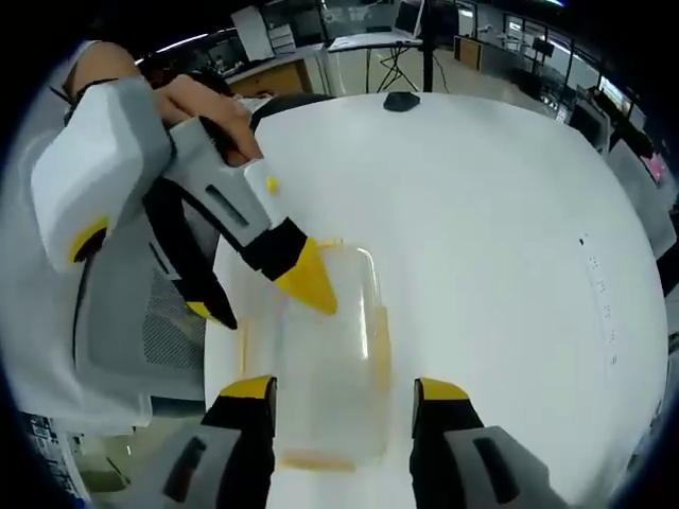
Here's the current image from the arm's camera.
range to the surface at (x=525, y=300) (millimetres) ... 196
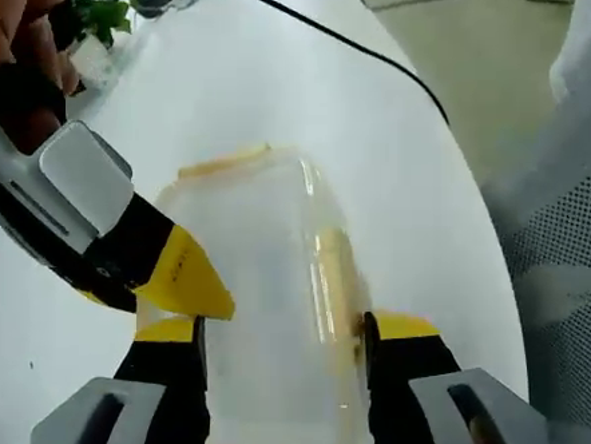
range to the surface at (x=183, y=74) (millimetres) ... 351
